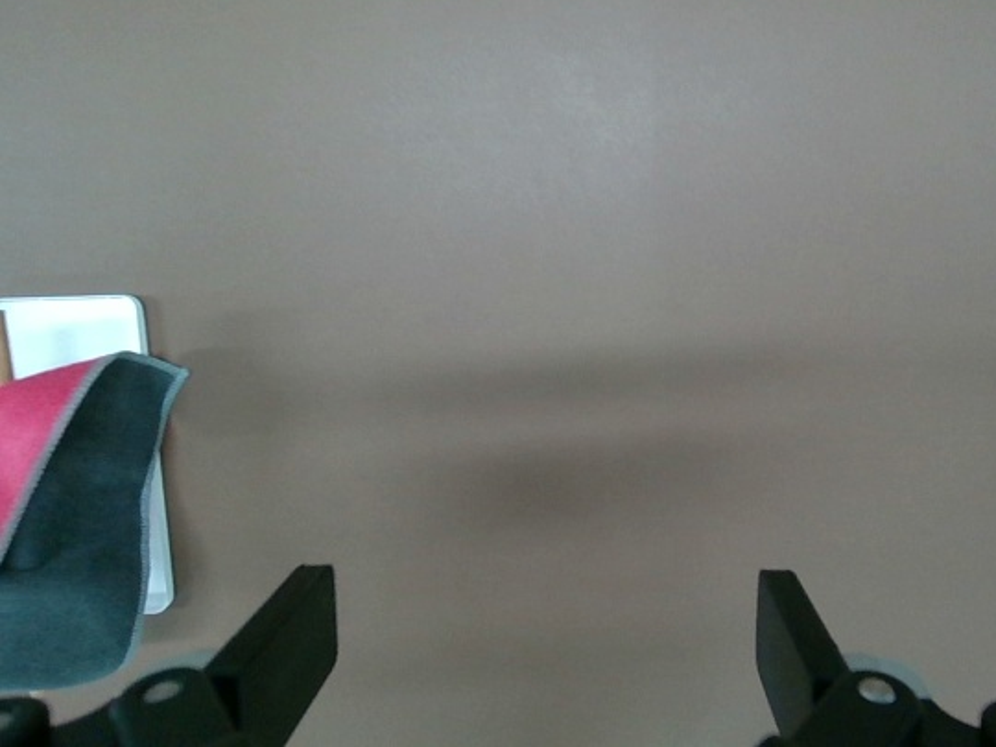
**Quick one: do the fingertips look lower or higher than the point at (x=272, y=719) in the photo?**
higher

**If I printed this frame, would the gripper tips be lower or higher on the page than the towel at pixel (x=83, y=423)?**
lower

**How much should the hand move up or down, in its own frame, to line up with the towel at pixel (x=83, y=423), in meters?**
down by 0.037

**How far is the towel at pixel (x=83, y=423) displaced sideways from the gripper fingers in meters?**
left by 0.327

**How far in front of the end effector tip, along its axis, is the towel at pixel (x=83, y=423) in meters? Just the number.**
0.299

